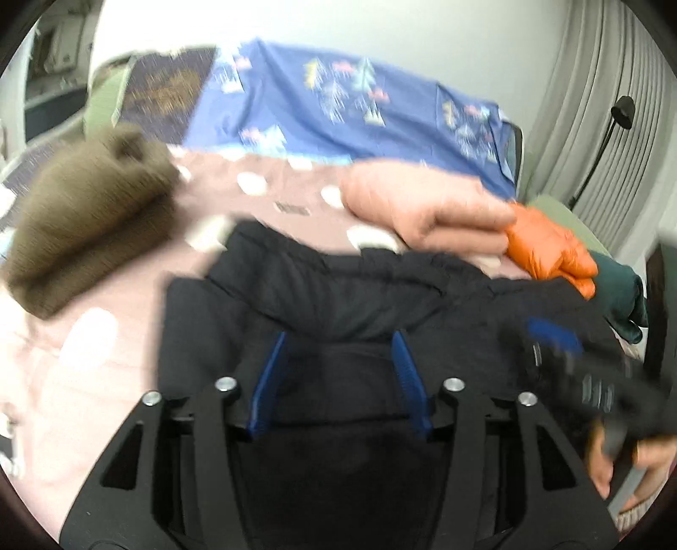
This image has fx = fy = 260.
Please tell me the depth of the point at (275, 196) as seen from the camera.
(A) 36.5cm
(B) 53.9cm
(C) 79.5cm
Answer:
B
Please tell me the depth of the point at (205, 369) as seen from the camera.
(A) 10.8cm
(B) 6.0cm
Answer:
A
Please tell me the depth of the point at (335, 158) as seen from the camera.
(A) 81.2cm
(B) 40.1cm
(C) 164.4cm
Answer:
A
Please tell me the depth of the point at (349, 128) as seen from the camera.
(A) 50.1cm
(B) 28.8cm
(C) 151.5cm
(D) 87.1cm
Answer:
D
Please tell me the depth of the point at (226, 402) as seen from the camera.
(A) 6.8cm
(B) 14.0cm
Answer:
A
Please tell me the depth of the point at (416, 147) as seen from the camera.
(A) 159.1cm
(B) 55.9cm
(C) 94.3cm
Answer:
C
